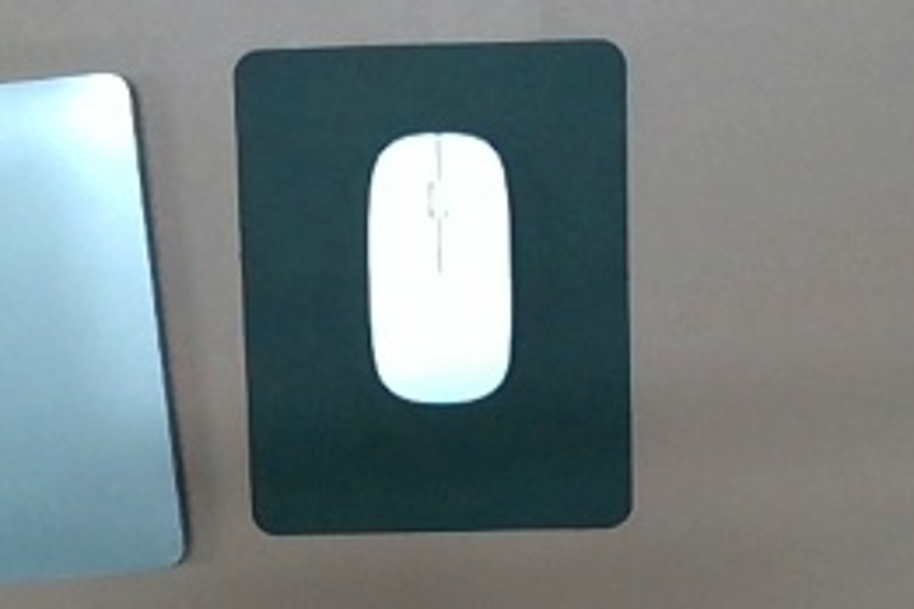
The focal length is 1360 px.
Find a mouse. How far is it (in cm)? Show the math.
Pixel: (439, 222)
Opposite edges: (439, 134), (439, 404)
Size in pixels = 404 - 134 = 270 px
Physical size ≈ 11.3 cm
Distance = focal length × physical size / size in pixels = 1360 × 11.3 / 270 = 56.9 cm
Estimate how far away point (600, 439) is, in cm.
57.3
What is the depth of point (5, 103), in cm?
55.6
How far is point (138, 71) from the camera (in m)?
0.562
